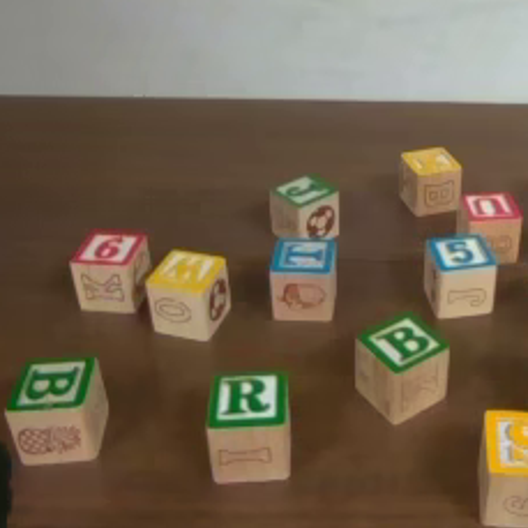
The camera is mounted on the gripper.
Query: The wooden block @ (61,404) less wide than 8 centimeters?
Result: yes
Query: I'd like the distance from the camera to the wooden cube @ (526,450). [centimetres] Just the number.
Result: 27.1
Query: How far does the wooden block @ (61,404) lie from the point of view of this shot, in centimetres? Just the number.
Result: 28.9
